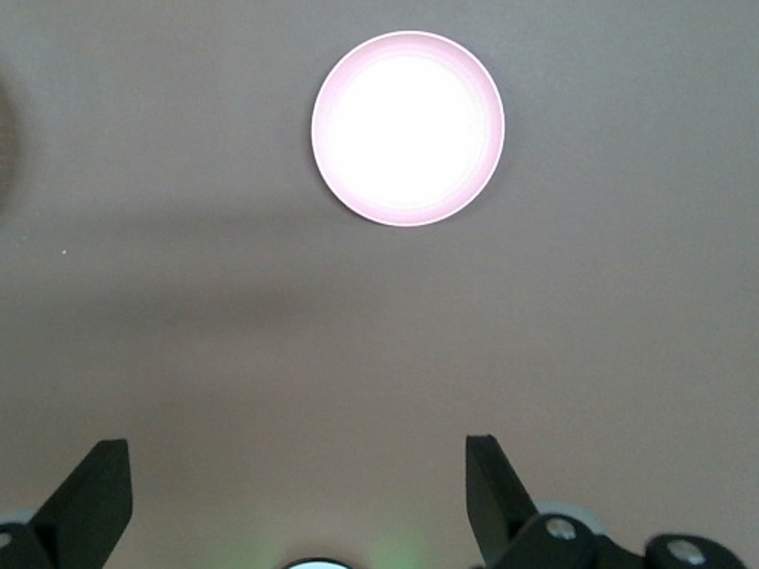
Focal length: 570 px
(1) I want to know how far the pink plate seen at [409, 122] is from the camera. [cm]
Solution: Estimated at 59cm.
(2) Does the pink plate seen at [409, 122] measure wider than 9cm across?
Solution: Yes
